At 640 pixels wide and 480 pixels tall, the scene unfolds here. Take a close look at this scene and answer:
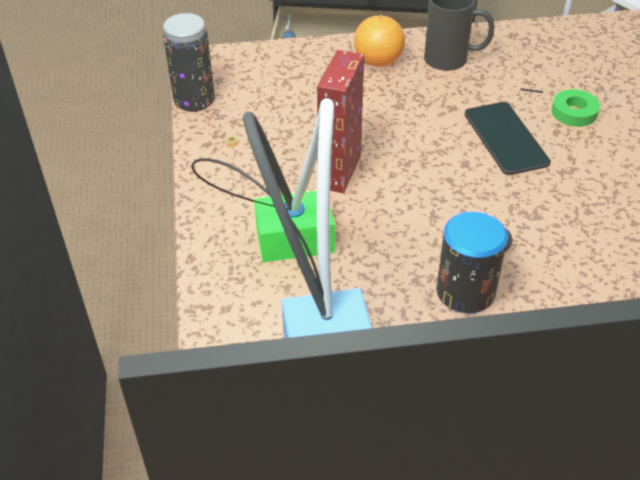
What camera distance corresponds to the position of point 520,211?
1.19 meters

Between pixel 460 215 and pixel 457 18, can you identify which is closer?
pixel 460 215

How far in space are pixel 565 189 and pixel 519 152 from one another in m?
0.09

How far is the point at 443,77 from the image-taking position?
1403mm

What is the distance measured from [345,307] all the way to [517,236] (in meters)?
0.35

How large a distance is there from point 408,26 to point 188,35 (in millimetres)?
1670

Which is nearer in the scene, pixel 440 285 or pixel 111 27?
pixel 440 285

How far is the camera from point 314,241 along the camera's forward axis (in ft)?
3.65

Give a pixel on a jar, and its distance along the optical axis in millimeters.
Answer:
(189, 62), 1274 millimeters

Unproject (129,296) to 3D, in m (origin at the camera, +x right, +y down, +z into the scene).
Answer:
(-0.499, 0.148, 2.279)

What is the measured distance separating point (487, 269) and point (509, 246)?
0.12m

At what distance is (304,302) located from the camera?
0.91 meters

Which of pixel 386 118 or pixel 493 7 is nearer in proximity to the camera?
pixel 386 118

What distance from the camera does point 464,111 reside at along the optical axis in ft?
4.40

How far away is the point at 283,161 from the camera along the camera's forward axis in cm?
126.4

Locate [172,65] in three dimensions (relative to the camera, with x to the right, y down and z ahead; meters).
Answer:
(-0.218, -0.258, 1.286)

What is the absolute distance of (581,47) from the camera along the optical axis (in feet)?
4.79

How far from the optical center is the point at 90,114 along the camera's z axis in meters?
2.82

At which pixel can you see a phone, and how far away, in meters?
(507, 138), 1.283 meters
